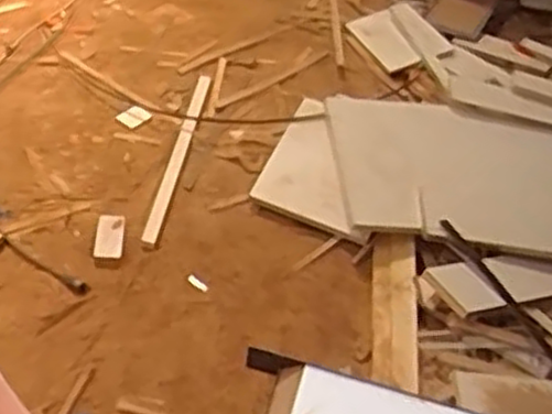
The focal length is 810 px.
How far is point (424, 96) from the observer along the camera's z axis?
187.3 cm

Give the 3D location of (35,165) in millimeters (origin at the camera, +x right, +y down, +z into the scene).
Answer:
(-488, -85, 1585)

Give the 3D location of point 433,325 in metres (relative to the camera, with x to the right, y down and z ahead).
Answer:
(0.263, 0.206, 1.463)

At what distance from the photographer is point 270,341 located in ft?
4.463

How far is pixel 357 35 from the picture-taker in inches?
80.25

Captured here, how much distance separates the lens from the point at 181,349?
1.334m

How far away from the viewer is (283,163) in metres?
1.631

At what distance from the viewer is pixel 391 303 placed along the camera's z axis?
4.856 ft

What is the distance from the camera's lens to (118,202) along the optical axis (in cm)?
156.6

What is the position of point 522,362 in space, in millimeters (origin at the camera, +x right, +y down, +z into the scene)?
(393, 256, 1409)

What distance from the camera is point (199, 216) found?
1.564 metres

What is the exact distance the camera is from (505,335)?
1425 millimetres

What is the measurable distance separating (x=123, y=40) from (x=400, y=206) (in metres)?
0.810

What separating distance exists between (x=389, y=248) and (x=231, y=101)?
516 millimetres

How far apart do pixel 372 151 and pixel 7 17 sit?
3.024 ft
